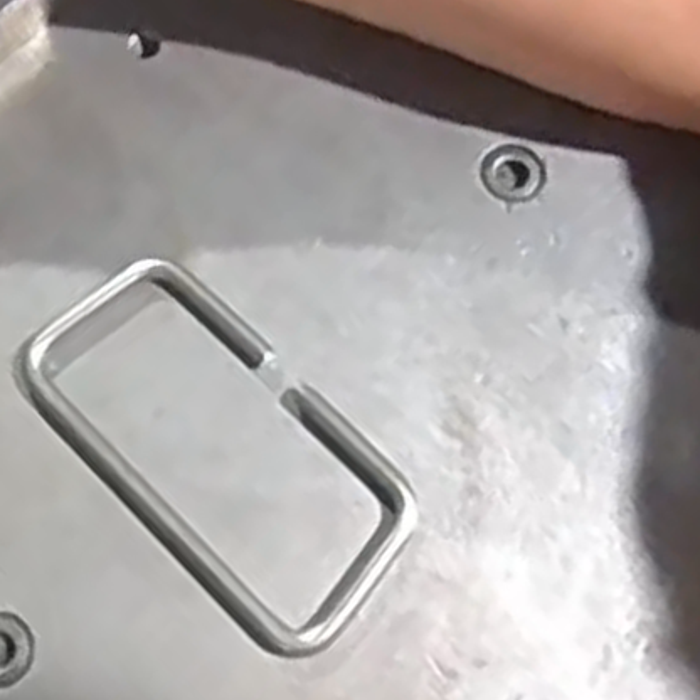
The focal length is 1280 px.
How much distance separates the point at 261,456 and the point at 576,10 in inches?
5.27

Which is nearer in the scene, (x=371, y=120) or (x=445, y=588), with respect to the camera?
(x=445, y=588)

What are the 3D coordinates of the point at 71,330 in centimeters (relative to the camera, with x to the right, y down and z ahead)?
(-7.3, -0.5, 33.2)

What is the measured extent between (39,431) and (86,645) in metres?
0.054

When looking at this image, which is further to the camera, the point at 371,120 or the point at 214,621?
the point at 371,120

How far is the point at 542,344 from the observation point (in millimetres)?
338

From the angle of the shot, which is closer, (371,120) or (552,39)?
(552,39)

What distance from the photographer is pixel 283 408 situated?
0.329m

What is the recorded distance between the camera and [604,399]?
334mm

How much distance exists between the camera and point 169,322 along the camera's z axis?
1.099ft

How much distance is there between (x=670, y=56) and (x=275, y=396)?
0.129 meters

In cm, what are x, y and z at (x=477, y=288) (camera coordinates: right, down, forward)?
(3.3, -1.7, 34.1)

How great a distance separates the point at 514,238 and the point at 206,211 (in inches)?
3.25

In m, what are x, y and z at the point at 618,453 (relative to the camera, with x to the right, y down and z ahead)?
(0.066, 0.025, 0.330)

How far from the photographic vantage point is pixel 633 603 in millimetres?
320

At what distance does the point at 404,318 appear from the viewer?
0.339m

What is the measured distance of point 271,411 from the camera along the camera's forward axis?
0.329 metres

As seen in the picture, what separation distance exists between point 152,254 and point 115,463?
0.056 metres

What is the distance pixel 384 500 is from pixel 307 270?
6.4 centimetres

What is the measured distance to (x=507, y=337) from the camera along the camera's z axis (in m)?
0.338

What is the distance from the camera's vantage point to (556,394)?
33.5 cm
